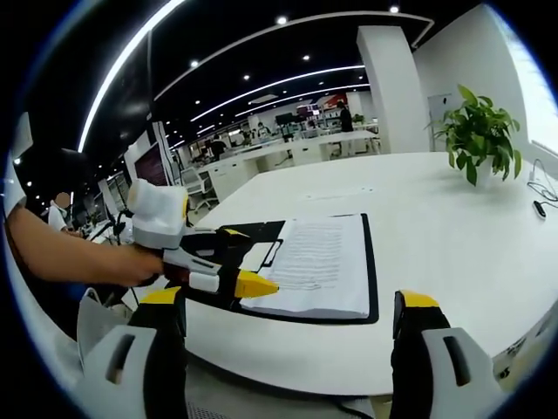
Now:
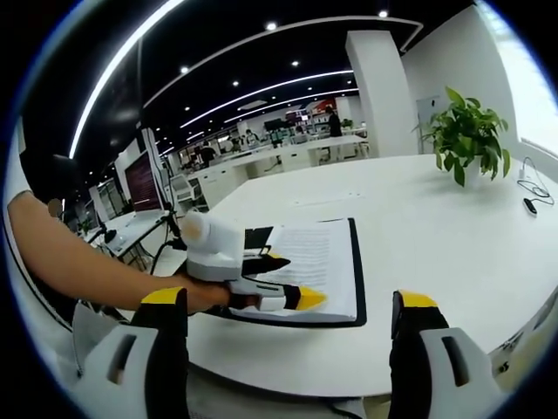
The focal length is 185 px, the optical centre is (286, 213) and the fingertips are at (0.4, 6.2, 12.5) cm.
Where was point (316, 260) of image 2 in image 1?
[328, 255]
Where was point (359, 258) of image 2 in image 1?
[372, 254]
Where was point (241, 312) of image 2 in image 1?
[251, 306]
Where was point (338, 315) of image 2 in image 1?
[350, 312]
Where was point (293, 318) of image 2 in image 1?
[303, 313]
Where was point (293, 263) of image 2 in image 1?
[305, 257]
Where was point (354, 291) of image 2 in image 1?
[367, 288]
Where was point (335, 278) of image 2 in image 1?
[347, 274]
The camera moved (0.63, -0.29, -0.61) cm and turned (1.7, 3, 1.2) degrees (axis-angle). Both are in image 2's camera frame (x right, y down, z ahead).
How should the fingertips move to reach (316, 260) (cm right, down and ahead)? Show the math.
In image 1: (328, 255)
Lens distortion: small
With the camera's turn undone = (328, 255) rotated by (-1.7, -3, -1.2) degrees = (319, 260)
Disparity in x = 319 - 316 = 3 px, too small to triangulate
Depth ≈ 36.0 cm
Right of the camera ≈ 6.0 cm
Down from the camera ≈ 9.4 cm
Offset = (right, down, depth) - fingertips = (6.0, 9.4, 36.0) - (0.4, 6.2, 12.5) = (5.6, 3.2, 23.5) cm
Between the fingers? no
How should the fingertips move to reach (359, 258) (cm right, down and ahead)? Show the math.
In image 1: (372, 254)
Lens distortion: small
With the camera's turn undone = (372, 254) rotated by (-1.7, -3, -1.2) degrees = (362, 257)
Disparity in x = 362 - 359 = 3 px, too small to triangulate
Depth ≈ 34.1 cm
Right of the camera ≈ 14.7 cm
Down from the camera ≈ 9.0 cm
Offset = (right, down, depth) - fingertips = (14.7, 9.0, 34.1) - (0.4, 6.2, 12.5) = (14.3, 2.8, 21.6) cm
Between the fingers? no
